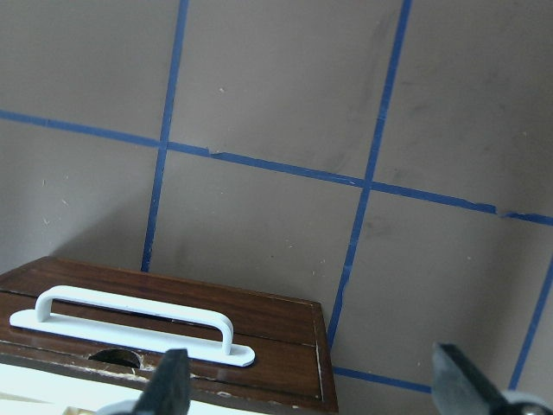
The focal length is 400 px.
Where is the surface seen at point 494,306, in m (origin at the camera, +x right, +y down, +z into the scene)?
(0.260, 0.124, 0.486)

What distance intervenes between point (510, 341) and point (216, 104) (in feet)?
1.51

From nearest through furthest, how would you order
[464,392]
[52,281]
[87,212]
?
[464,392] → [52,281] → [87,212]

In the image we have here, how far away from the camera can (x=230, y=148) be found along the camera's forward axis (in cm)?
46.8

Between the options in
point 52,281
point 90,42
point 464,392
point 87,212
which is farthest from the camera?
point 87,212

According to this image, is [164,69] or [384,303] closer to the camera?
[164,69]

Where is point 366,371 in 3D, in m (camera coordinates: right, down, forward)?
(0.108, 0.211, 0.506)

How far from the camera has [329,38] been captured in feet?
1.46

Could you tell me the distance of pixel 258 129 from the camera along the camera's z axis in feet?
1.52

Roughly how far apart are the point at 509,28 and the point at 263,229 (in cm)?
35.5

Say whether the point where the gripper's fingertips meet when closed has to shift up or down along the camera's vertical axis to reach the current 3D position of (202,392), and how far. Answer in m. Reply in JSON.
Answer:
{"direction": "down", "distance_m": 0.077}

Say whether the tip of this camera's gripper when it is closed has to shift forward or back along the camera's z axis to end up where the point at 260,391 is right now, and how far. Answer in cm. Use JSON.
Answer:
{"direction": "forward", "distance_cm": 14.3}

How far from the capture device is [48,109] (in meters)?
0.47

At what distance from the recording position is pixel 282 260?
487 mm

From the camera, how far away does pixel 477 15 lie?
434mm

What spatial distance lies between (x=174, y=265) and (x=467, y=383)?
0.42 meters

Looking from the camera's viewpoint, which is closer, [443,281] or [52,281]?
[52,281]

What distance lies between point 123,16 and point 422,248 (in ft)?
1.43

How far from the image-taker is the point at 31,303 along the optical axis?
1.227 ft

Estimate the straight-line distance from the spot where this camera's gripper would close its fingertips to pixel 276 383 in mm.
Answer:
178

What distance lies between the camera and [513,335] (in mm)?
491

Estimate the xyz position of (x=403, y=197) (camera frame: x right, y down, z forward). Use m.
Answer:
(0.142, -0.009, 0.469)

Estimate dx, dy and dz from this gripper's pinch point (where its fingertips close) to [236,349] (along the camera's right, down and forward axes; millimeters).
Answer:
(-50, 66, 188)

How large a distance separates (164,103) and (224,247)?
0.602 feet

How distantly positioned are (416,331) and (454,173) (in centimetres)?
19.9

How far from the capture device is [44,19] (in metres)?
0.45

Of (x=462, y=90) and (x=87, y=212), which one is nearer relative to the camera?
(x=462, y=90)
